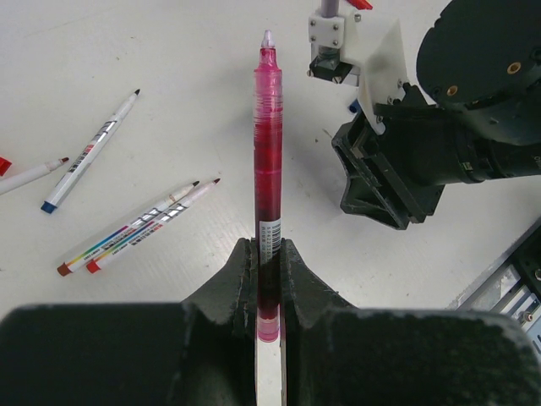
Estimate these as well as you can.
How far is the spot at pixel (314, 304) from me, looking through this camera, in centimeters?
Its depth is about 8 cm.
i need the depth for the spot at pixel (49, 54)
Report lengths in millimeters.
Roughly 297 mm from the viewpoint.
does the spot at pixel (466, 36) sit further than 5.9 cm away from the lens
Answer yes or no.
yes
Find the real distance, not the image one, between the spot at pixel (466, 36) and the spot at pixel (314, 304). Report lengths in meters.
About 0.14 m, straight-line.
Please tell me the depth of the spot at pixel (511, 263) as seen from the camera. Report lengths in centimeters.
Looks like 40 cm.
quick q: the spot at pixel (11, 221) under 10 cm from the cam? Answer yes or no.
no
